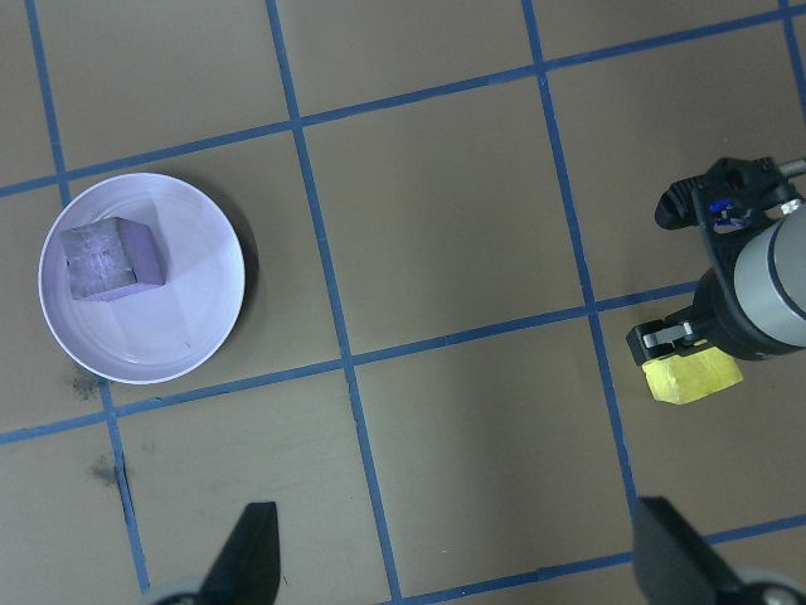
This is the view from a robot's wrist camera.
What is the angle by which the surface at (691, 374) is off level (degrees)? 2 deg
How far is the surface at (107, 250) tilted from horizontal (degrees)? 2 deg
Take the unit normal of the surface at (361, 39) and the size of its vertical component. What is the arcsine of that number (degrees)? 90 deg
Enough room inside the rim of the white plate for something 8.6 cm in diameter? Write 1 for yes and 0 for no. 1
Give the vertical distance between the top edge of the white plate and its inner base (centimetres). 2.2 cm
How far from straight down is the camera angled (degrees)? 3 deg
